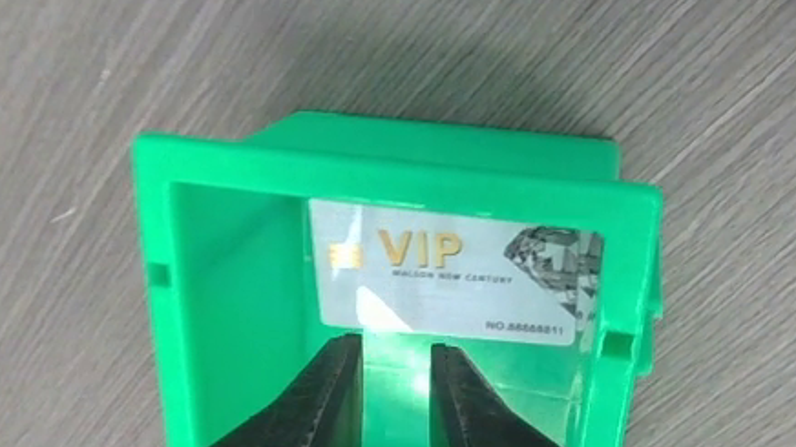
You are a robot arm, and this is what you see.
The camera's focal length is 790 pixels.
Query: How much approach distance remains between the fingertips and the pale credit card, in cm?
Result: 8.0
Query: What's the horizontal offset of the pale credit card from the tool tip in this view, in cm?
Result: right by 0.7
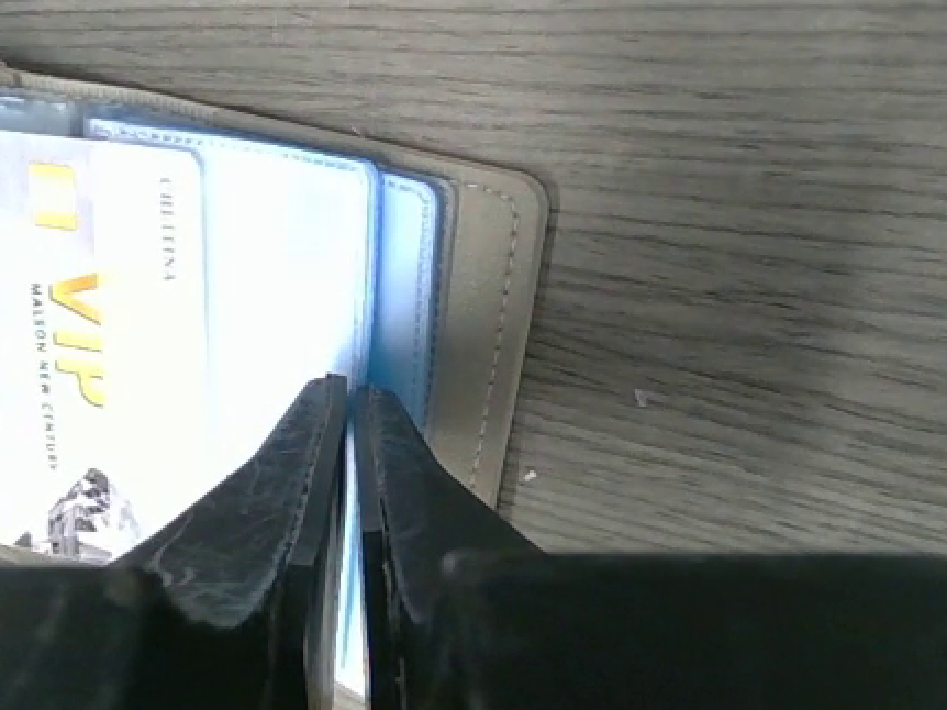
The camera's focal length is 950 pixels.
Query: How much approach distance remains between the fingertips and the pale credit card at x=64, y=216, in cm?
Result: 3.2
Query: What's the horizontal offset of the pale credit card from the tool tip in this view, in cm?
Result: left by 4.8
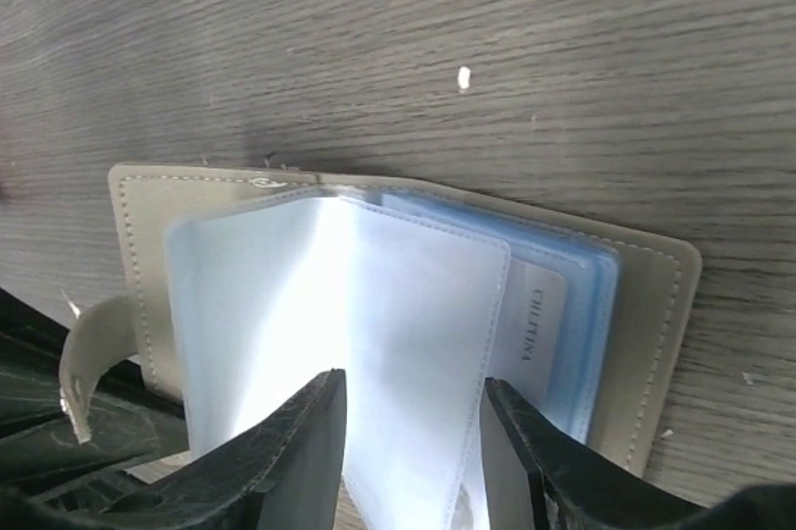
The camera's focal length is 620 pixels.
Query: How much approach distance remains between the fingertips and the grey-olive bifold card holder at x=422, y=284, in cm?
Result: 2.2
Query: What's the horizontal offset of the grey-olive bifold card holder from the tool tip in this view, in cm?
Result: right by 0.4
